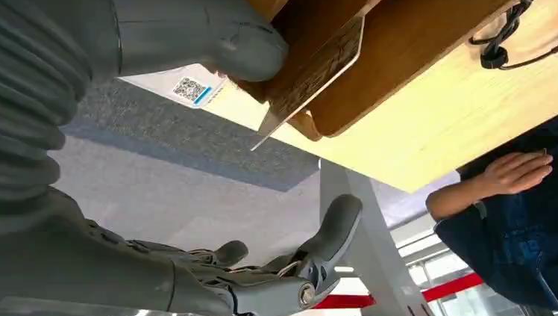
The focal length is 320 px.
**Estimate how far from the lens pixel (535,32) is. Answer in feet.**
roughly 1.1 ft

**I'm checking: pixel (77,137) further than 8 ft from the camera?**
no

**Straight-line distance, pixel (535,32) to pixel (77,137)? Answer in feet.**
roughly 5.0 ft

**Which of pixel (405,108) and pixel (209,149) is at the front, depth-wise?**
pixel (405,108)

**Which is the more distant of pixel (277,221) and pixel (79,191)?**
pixel (277,221)

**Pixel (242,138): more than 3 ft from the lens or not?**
yes

